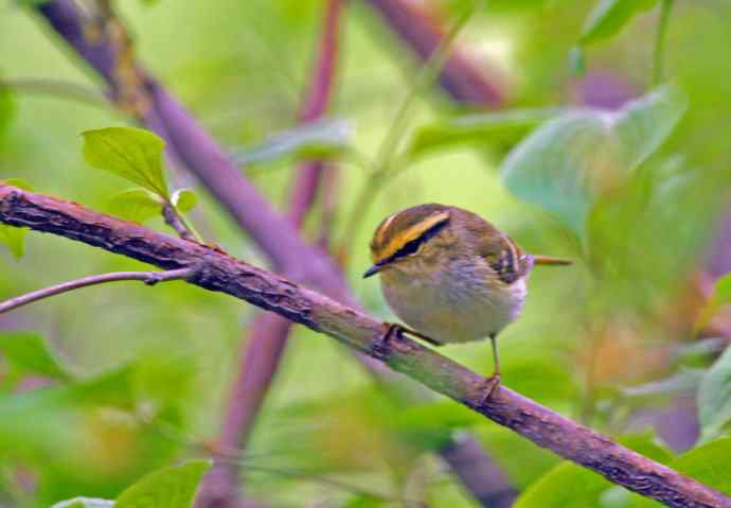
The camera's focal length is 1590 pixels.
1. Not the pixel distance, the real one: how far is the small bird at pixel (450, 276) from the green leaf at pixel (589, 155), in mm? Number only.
92
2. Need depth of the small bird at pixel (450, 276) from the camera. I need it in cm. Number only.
50.6
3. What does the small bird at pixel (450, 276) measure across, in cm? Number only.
4.2
